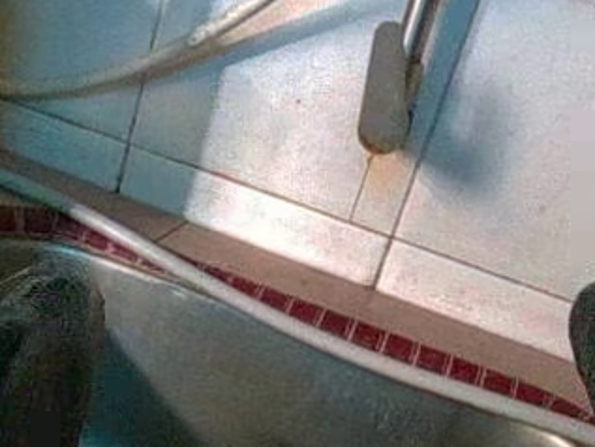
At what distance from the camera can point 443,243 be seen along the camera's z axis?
49.6 centimetres

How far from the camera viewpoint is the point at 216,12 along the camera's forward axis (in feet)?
1.614

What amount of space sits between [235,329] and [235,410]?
0.050 metres

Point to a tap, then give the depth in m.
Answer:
[421,19], 0.438 m

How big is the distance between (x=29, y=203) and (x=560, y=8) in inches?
13.27

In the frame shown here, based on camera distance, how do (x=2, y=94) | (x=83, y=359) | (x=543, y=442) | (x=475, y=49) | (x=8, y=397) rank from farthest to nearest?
(x=2, y=94) > (x=475, y=49) > (x=543, y=442) > (x=83, y=359) > (x=8, y=397)

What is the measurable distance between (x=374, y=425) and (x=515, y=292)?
0.136 meters

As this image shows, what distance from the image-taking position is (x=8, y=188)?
1.525 feet

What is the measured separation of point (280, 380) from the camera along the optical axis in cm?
43.4

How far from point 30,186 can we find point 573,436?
34.3 cm

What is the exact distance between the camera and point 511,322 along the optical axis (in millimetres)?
497

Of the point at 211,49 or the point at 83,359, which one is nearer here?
the point at 83,359

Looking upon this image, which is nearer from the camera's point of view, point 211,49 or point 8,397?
point 8,397

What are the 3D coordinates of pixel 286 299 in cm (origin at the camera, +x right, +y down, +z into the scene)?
(-0.7, 4.5, 44.7)

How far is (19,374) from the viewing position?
70 millimetres

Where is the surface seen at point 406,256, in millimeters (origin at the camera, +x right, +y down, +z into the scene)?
(71, 22, 503)

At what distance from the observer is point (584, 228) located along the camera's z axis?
1.565ft

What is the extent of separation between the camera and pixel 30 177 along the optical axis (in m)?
0.504
